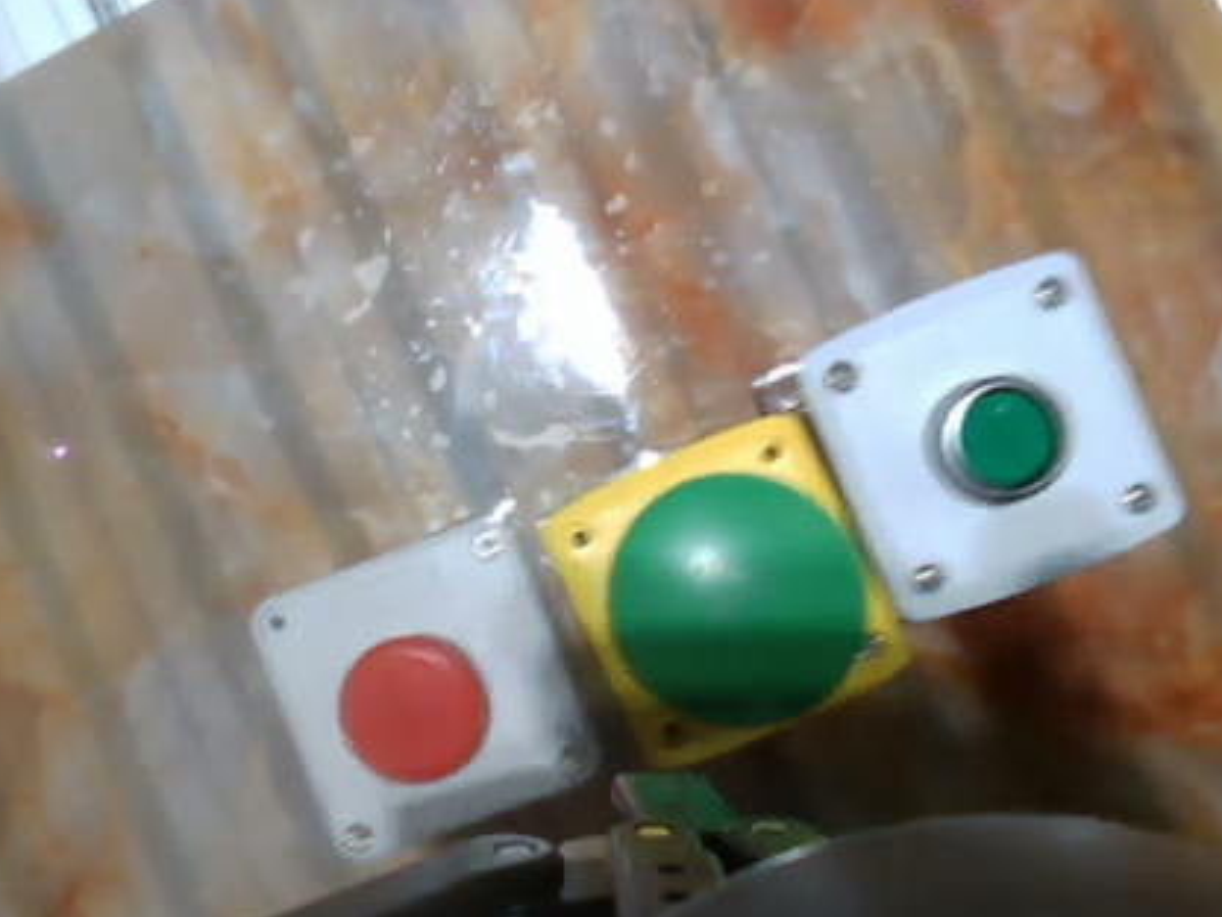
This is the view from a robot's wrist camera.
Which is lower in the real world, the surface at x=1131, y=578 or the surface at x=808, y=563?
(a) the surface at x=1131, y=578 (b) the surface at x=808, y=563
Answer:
a
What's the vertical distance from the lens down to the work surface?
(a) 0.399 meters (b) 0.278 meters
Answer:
a
